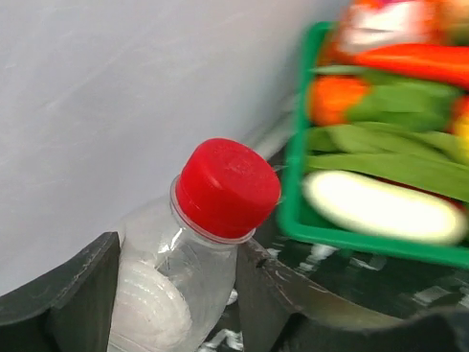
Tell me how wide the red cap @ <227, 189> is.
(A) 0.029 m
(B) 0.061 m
(A)
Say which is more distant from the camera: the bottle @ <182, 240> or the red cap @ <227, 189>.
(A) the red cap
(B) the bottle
(B)
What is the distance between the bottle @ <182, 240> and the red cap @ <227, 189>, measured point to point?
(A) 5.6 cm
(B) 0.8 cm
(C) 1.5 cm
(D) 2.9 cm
(D)
